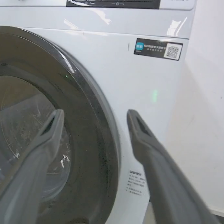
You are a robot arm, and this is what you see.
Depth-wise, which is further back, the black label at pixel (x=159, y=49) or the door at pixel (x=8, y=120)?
door
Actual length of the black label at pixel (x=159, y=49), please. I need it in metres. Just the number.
0.065
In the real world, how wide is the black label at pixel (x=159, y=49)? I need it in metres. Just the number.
0.024
